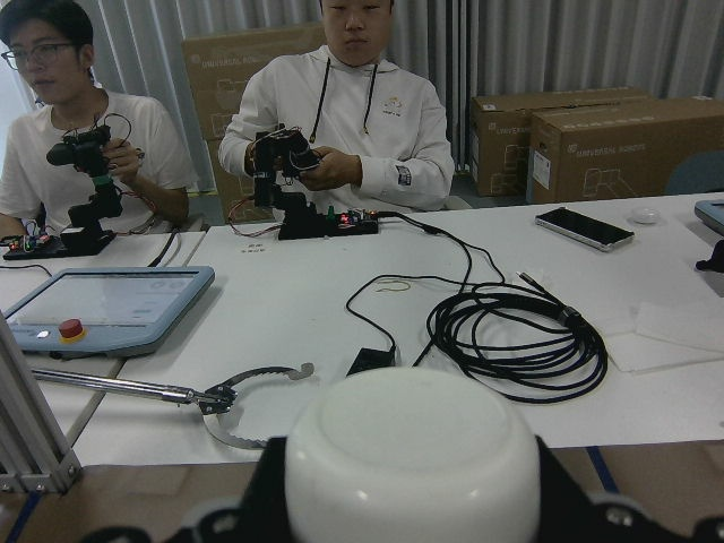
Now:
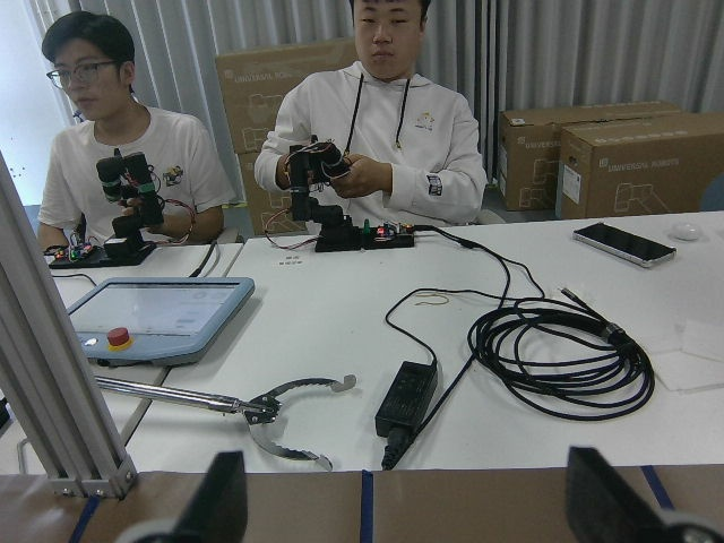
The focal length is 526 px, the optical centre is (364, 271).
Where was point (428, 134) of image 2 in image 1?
[396, 119]
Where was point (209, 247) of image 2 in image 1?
[170, 235]
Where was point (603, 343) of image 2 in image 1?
[559, 326]
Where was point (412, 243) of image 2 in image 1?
[376, 230]
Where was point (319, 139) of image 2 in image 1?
[286, 126]
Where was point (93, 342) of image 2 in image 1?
[45, 334]
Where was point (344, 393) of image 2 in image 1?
[302, 381]
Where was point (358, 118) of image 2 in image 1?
[324, 103]
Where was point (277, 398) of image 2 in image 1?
[233, 388]
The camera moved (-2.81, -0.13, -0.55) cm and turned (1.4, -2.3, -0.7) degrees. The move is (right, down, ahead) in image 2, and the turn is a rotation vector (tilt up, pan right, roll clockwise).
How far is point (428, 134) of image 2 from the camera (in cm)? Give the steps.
Same point in image 1: (396, 119)
Lens distortion: small
Without the rotation = (396, 119) rotated by (-1.4, 2.3, 0.7) degrees = (419, 133)
Parallax in x = 419 - 428 = -9 px, too small to triangulate
Depth ≈ 134.9 cm
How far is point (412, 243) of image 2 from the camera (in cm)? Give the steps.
Same point in image 1: (376, 230)
Lens distortion: small
Without the rotation = (376, 230) rotated by (-1.4, 2.3, 0.7) degrees = (398, 243)
Parallax in x = 398 - 412 = -14 px
Pixels from centre = 398 - 364 = 34 px
Depth = (focal length * move right - pixels from centre * move ahead) / parallax = (526 * (-2.81) - 34 * (-0.55)) / (-14) = (-1478.06 - (-18.7)) / (-14) = -1459.36 / (-14) = 104.2 cm
